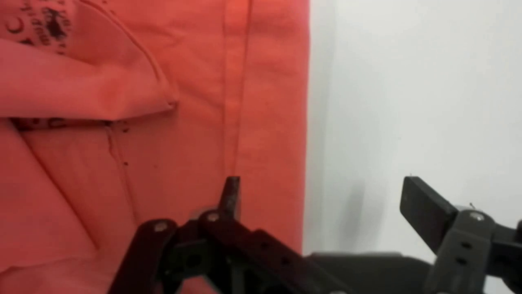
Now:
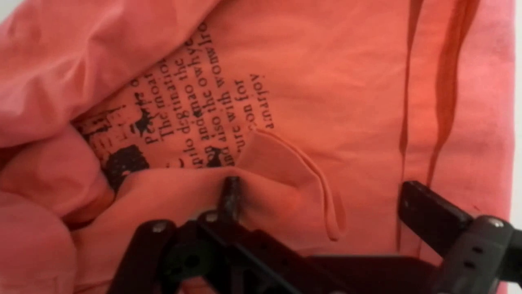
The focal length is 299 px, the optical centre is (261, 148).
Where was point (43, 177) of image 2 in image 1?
out of view
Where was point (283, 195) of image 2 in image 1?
[119, 60]
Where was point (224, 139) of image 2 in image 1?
[65, 1]
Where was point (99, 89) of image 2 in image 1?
out of view
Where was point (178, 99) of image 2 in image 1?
out of view
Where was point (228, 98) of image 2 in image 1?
out of view
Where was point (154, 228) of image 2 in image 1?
on the gripper
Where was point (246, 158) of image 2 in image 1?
[86, 22]
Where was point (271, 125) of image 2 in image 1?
out of view
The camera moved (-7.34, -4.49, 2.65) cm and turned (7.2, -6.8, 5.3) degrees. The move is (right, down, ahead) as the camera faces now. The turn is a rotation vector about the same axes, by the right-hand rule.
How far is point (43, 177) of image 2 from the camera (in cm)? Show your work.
Same point in image 1: out of view, so can't triangulate
Depth: about 14.5 cm
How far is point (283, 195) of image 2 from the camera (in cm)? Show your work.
Same point in image 1: (119, 60)
Lens distortion: small
With the camera's turn undone = (119, 60) rotated by (-7.2, 6.8, -5.3) degrees = (158, 114)
Shift in x = 158 - 283 = -125 px
Pixels from centre = 158 - 261 = -103 px
Depth = (focal length * move right - pixels from centre * move ahead) / shift = (299 * (-7.34) - (-103) * 2.65) / (-125) = (-2194.66 - (-272.95)) / (-125) = -1921.71 / (-125) = 15.4 cm
